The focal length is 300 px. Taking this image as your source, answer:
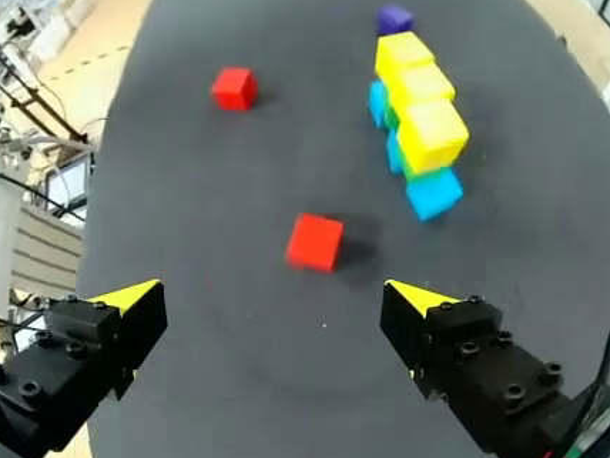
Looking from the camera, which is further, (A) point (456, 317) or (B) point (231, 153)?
(B) point (231, 153)

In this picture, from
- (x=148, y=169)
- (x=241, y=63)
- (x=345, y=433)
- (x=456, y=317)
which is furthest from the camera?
(x=241, y=63)

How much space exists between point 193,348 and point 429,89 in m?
0.243

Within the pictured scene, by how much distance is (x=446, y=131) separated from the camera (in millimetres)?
145

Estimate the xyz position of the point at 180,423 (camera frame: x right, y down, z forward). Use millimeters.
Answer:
(-94, 162, 191)

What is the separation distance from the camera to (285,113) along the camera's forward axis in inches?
10.43

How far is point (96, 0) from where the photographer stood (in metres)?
1.986

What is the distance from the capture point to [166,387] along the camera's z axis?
201mm

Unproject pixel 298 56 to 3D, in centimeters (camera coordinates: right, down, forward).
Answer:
(-0.5, -18.5, 28.7)

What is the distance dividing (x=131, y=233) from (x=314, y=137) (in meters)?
0.187

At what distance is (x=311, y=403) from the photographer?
7.57 inches

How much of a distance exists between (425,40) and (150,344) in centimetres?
37.5

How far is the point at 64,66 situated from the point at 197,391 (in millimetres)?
2769

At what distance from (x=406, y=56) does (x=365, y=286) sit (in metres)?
0.160

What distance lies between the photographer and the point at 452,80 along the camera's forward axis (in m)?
0.261

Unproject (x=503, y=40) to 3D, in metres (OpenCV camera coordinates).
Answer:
(0.271, -0.230, 0.274)

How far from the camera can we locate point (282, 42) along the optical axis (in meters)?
0.298

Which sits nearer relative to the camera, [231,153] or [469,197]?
[469,197]

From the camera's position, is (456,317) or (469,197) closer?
(456,317)

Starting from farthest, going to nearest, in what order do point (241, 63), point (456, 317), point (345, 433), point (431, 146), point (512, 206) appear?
point (241, 63) → point (512, 206) → point (345, 433) → point (431, 146) → point (456, 317)

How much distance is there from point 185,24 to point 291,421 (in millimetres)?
482

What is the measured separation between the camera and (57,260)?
1.482 feet

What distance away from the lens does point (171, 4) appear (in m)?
0.361
